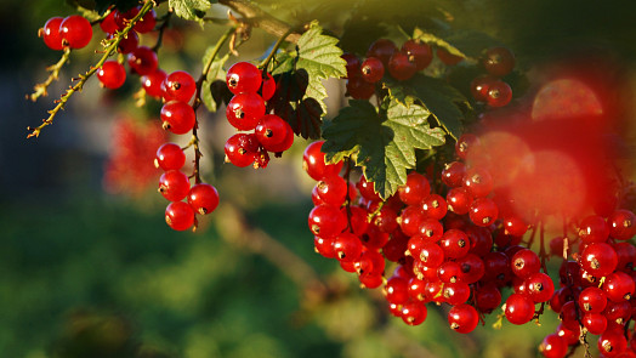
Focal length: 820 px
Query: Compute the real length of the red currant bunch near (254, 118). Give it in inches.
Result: Around 1.1in.
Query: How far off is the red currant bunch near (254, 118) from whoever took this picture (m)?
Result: Around 0.210m.
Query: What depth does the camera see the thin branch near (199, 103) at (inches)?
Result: Around 8.9in.
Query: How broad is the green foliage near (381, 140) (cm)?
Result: Around 3.1cm.
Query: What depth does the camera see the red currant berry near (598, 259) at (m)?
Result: Around 0.204m.
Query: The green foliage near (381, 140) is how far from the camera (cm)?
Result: Around 21.7cm.
